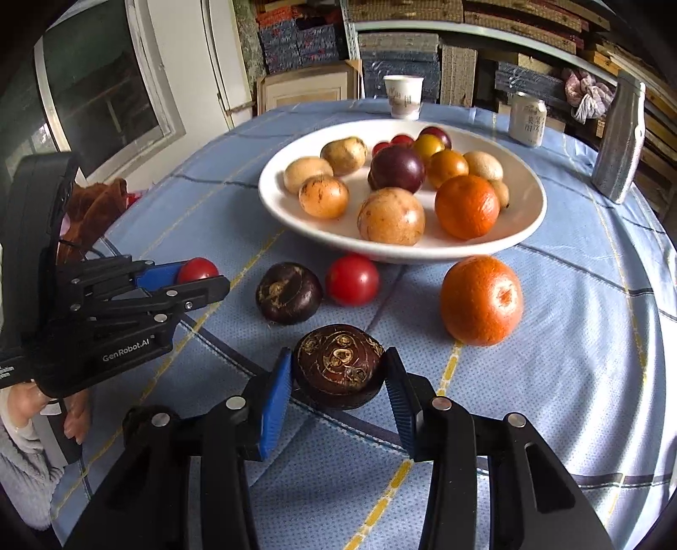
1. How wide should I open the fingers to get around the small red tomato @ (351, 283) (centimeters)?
2.9 centimeters
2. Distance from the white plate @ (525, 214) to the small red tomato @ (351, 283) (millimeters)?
145 millimeters
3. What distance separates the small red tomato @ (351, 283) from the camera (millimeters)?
138 millimeters
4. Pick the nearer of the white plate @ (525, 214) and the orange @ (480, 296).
the orange
